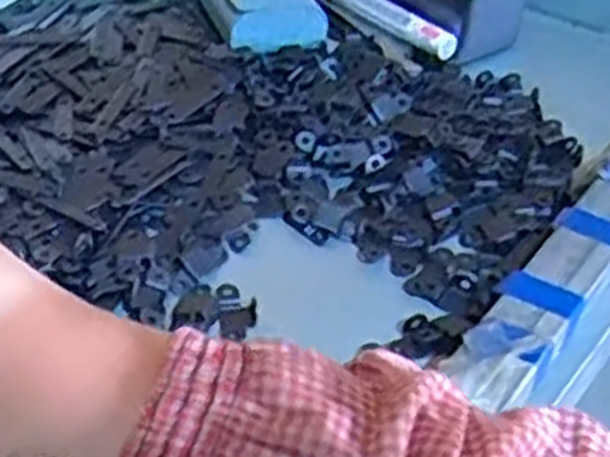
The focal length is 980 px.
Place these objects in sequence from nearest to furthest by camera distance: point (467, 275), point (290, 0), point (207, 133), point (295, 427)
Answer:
point (295, 427) → point (467, 275) → point (207, 133) → point (290, 0)

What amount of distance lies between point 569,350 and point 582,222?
0.227 ft

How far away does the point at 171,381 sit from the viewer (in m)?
0.274

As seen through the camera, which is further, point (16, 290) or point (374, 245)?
point (374, 245)

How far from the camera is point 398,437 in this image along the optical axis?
27.4 cm

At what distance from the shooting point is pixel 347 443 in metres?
0.270

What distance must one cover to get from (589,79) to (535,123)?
100mm

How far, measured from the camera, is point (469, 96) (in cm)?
55.3

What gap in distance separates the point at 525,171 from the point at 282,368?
25.5cm

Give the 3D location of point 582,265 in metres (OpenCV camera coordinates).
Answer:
(0.120, 0.016, 0.431)

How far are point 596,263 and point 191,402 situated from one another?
229 millimetres

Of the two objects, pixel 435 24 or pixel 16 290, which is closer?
pixel 16 290

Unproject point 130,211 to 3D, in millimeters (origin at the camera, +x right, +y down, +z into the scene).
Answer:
(-81, -8, 455)

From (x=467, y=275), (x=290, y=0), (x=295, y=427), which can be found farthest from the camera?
(x=290, y=0)

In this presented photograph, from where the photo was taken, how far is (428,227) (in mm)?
469

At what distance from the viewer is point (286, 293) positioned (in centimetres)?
43.3

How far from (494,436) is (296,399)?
2.41 inches

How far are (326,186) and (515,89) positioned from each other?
0.474 ft

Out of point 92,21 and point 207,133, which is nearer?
point 207,133

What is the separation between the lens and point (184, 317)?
0.412 metres

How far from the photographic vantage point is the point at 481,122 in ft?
1.748

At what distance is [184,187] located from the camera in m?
0.476

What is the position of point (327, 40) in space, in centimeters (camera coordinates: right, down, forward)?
(1.3, -11.4, 60.2)
